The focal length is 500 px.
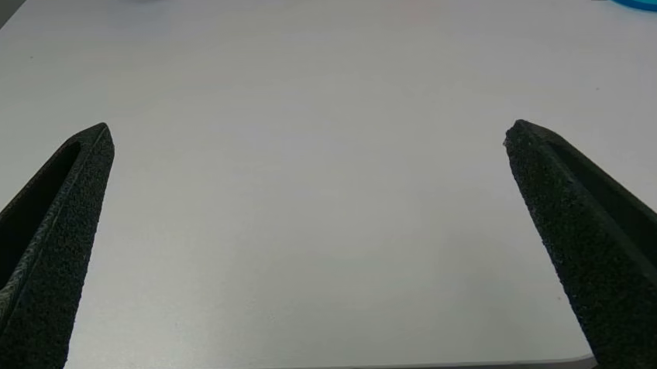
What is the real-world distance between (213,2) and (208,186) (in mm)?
253

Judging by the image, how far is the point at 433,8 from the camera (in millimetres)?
458

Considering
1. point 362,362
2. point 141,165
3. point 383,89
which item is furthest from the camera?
point 383,89

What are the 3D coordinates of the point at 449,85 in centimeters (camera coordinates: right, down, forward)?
(8.7, -7.2, 36.9)

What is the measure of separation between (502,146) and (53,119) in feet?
1.022

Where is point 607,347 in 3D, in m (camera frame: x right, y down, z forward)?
(0.047, 0.027, 0.091)

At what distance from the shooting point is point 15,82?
1.244 ft

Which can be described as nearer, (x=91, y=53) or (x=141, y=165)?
(x=141, y=165)

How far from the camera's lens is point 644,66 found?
38.4 centimetres

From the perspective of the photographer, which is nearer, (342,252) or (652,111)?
(342,252)

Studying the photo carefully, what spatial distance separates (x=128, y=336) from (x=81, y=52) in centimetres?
28.8

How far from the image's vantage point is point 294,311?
0.241m

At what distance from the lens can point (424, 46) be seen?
1.342 feet

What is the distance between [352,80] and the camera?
0.376m

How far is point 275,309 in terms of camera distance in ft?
0.793

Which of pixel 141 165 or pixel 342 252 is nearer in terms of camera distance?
pixel 342 252

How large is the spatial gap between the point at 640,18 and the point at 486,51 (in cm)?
14.4

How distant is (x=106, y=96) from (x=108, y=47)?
0.080m

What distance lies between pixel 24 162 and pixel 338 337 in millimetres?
236

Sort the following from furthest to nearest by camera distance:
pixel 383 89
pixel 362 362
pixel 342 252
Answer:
pixel 383 89 → pixel 342 252 → pixel 362 362

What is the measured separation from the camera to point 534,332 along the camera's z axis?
0.771 ft

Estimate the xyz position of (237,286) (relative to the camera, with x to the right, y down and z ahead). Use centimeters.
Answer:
(-4.6, 5.1, 25.0)

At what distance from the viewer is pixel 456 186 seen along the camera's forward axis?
0.298 meters
